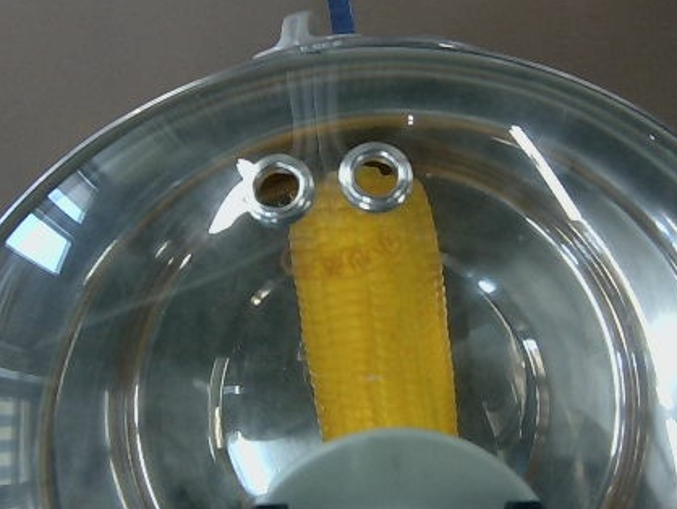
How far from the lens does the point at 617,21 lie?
0.33m

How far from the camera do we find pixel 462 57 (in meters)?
0.20

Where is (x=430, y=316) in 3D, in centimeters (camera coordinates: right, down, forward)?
(3.0, 2.1, 24.7)

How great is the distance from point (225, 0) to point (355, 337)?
6.89 inches

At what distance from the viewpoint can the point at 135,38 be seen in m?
0.33

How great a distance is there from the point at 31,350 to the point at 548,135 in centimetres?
16.1

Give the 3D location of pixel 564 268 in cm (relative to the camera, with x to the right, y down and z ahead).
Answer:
(7.8, 0.5, 25.9)

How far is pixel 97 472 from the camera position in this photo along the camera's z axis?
244 millimetres

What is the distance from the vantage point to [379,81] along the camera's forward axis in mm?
211

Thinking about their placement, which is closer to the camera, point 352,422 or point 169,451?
point 352,422

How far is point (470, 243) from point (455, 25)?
114 mm

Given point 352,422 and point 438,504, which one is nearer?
point 438,504

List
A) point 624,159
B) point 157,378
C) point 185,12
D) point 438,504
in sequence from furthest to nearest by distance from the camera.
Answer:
1. point 185,12
2. point 157,378
3. point 624,159
4. point 438,504

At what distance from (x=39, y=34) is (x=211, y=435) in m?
0.19

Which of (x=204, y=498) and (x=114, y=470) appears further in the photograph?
(x=204, y=498)

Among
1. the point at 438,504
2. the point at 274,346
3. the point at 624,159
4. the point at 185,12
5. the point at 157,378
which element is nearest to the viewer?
the point at 438,504

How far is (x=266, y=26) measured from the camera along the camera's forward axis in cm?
33.2

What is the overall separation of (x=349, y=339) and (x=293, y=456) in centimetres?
7.8

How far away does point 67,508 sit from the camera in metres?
0.23

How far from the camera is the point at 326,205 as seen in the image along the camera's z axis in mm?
239

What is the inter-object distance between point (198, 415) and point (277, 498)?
135mm

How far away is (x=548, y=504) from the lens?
0.915 feet

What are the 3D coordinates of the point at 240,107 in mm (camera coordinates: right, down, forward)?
(-28, -41, 212)
